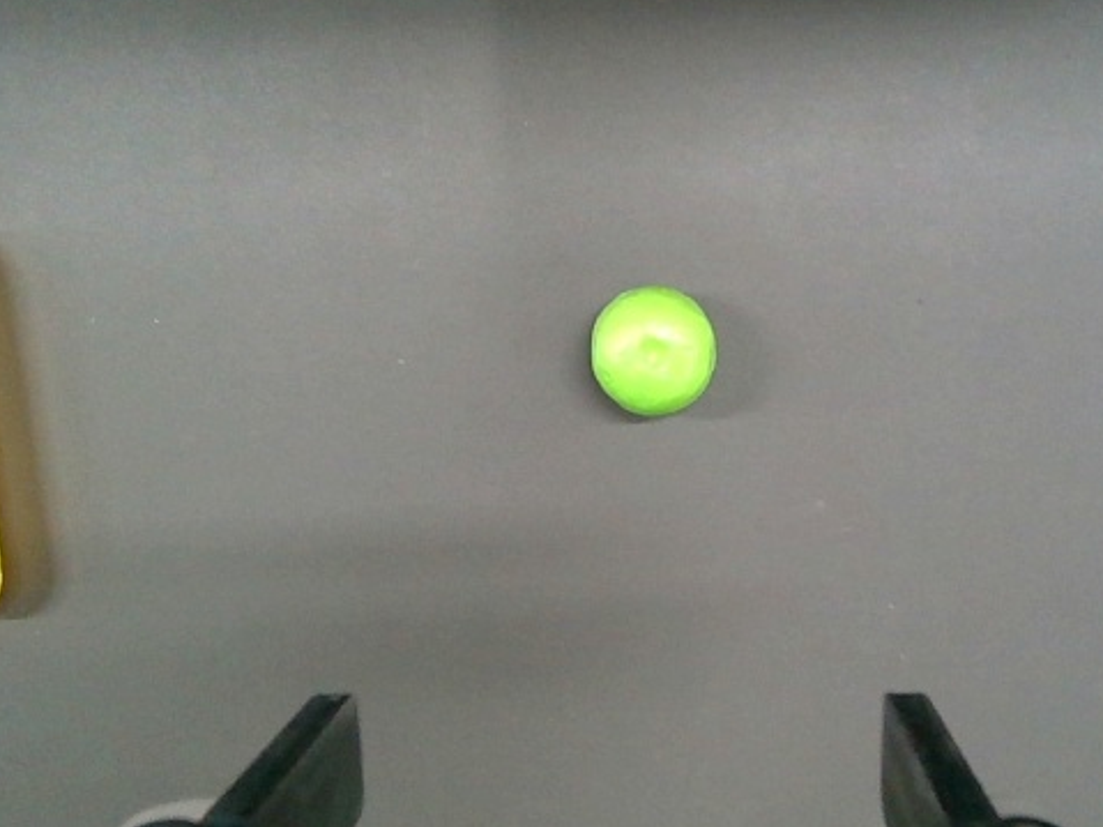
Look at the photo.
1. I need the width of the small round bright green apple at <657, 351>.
Around 7.5 centimeters.
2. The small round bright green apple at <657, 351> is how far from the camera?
Around 51.6 centimeters.
